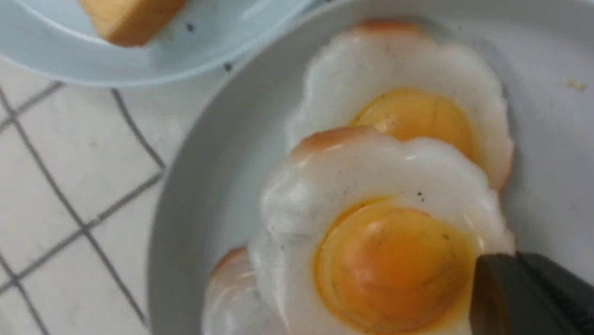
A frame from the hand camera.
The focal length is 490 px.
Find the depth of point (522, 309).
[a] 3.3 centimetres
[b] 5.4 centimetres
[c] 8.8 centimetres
[c] 8.8 centimetres
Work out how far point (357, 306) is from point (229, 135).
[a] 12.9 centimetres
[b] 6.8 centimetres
[b] 6.8 centimetres
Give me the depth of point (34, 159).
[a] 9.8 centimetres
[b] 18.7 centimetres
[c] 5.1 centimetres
[b] 18.7 centimetres
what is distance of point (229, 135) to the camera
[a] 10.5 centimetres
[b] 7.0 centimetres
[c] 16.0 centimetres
[c] 16.0 centimetres
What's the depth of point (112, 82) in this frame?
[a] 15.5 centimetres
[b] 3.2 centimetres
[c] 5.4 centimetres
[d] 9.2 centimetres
[a] 15.5 centimetres
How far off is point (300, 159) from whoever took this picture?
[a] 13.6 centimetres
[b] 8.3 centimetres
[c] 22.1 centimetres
[a] 13.6 centimetres
